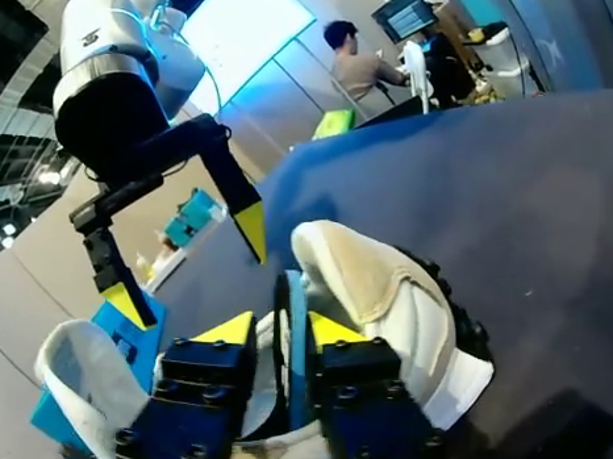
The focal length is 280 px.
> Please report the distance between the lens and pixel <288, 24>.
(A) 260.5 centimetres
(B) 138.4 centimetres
(B) 138.4 centimetres
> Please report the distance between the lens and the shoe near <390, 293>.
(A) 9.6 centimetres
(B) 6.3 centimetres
(A) 9.6 centimetres
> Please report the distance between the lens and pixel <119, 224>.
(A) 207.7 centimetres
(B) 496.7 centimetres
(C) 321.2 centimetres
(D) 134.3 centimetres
(A) 207.7 centimetres
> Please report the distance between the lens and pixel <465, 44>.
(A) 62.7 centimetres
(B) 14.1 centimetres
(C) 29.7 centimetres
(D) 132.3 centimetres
(D) 132.3 centimetres
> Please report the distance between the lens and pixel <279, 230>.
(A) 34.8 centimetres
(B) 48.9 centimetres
(B) 48.9 centimetres
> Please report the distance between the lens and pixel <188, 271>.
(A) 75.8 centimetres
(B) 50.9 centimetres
(A) 75.8 centimetres
